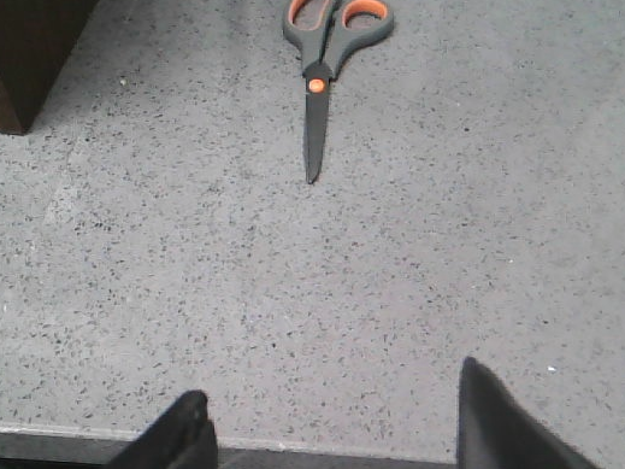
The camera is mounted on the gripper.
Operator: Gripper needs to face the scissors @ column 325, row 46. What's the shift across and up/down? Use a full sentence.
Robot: Relative to where the gripper currently aims, the scissors @ column 325, row 46 lies 1 centimetre to the left and 7 centimetres up.
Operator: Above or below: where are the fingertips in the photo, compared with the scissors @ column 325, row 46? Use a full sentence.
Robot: The fingertips appear below the scissors @ column 325, row 46 in the photo.
